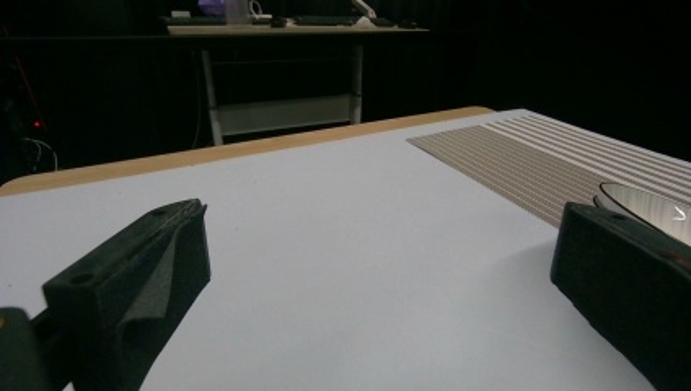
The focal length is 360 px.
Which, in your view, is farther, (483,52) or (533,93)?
(483,52)

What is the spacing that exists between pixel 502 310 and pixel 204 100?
5.308ft

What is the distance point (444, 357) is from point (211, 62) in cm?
159.6

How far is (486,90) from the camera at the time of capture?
1357mm

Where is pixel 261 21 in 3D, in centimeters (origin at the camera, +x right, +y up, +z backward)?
(-34.6, 71.4, -144.3)

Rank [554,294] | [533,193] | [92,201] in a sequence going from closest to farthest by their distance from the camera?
[554,294]
[92,201]
[533,193]

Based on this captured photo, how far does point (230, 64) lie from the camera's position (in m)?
1.59

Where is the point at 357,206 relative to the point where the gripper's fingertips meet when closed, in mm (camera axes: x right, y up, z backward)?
(2, -3, -245)

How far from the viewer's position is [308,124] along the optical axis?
1835 mm

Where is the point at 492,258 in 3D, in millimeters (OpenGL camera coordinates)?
(122, -52, -294)

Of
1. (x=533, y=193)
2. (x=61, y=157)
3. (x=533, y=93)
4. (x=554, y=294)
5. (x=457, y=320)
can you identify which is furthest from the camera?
(x=61, y=157)

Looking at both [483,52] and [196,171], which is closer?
[196,171]

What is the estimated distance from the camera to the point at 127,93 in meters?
1.40

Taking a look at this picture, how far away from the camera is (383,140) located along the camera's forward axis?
1.683 ft

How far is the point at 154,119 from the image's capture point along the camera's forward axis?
57.17 inches

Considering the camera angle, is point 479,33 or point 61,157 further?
point 61,157

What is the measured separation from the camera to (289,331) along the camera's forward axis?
0.737 ft

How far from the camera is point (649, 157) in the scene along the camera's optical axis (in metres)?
0.48

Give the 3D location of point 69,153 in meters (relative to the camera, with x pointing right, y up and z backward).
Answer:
(-1.204, 0.183, -1.526)

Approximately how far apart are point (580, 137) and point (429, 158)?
266 millimetres

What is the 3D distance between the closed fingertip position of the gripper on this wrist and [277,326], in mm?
147

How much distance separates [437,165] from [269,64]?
142.9 cm

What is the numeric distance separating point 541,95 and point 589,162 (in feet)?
2.45

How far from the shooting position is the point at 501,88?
4.182 ft

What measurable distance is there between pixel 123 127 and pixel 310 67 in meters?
0.87

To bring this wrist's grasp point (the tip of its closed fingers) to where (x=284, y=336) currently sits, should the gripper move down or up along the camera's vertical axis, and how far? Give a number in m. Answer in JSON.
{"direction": "down", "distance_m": 0.081}

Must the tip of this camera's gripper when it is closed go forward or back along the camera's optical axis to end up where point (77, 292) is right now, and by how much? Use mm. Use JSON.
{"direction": "back", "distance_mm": 59}
